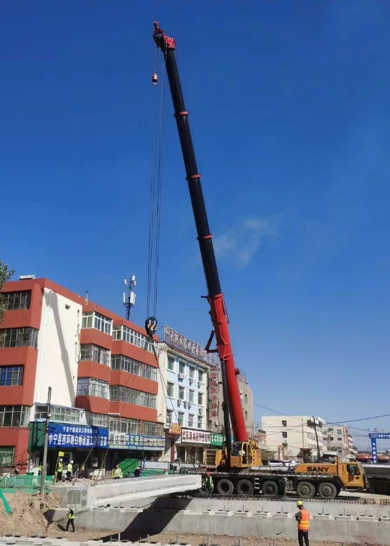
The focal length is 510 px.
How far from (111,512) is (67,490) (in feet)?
28.4

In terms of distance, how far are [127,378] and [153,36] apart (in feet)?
94.8

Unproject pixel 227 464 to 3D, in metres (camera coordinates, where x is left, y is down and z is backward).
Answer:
(-1.89, 11.29, -30.03)

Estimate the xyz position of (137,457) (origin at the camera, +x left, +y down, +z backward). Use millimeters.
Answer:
(5606, 17819, -49250)

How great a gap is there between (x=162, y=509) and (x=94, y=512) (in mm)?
3779

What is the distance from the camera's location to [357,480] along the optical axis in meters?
29.9

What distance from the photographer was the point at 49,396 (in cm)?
2858

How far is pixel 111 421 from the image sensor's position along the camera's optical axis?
44219mm

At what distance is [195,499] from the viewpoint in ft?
93.8

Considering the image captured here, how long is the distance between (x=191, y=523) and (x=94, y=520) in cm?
509

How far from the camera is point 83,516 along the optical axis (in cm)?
2652

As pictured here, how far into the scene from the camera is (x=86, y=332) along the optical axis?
43.2 m

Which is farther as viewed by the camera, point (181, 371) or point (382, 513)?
point (181, 371)

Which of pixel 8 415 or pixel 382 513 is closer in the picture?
pixel 382 513

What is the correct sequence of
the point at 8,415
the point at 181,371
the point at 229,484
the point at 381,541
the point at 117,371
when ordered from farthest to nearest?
1. the point at 181,371
2. the point at 117,371
3. the point at 8,415
4. the point at 229,484
5. the point at 381,541

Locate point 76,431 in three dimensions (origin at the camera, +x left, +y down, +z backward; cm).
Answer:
(859, 1155, -3700)

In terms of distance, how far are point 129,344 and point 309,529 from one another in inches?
1054

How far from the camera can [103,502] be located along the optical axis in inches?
766

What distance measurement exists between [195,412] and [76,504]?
45.7 metres

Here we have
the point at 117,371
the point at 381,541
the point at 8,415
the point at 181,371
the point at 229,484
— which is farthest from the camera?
the point at 181,371

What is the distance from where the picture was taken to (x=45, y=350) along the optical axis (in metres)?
38.1

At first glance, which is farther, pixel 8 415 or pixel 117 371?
pixel 117 371

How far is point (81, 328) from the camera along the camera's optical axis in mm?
43219
